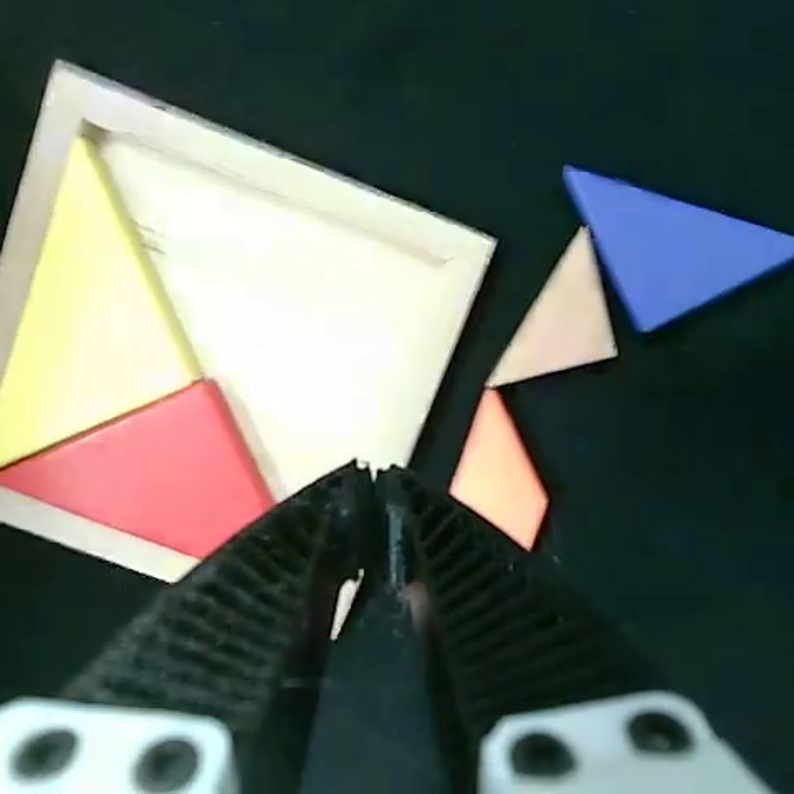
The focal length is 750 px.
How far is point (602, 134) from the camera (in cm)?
19.7
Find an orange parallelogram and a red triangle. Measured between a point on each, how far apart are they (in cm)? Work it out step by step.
Orange parallelogram: at (498, 472), depth ≈ 20.8 cm
Red triangle: at (133, 472), depth ≈ 20.8 cm
Difference across the image ≈ 10.1 cm
Depth difference = 20.8 − 20.8 = 0.0 cm
Distance = √(difference across the image² + depth difference²) = √(10.1² + 0.0²) = 10.1 cm
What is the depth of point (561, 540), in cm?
21.6
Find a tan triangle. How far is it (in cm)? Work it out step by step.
Location: (568, 325)
Edges: (532, 303), (616, 354)
Size in pixels = √((616 − 532)² + (354 − 303)²) = 98 px
Actual size ≈ 2.7 cm
Depth = focal length × actual size / size in pixels = 750 × 2.7 / 98 = 20.7 cm
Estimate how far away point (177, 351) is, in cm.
20.4
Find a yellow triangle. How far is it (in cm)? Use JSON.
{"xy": [73, 325], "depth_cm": 20.3}
